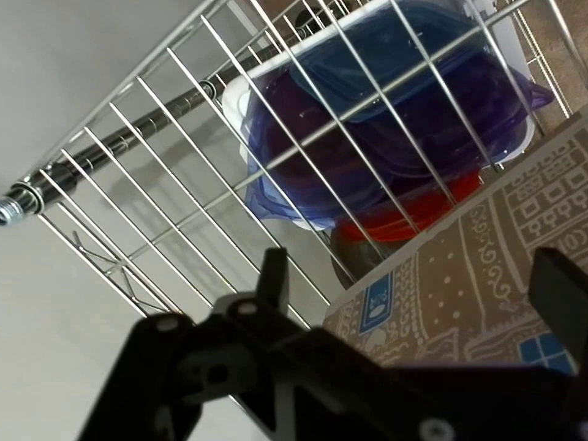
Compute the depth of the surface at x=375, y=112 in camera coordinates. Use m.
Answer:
approx. 0.375 m
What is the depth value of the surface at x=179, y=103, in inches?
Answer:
approx. 21.3 in
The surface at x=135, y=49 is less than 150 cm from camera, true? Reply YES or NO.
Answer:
YES
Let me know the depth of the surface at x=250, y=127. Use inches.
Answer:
approx. 20.0 in
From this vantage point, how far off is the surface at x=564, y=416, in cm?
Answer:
approx. 7.0 cm
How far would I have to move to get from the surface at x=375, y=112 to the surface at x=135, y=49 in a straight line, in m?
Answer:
approx. 0.565 m
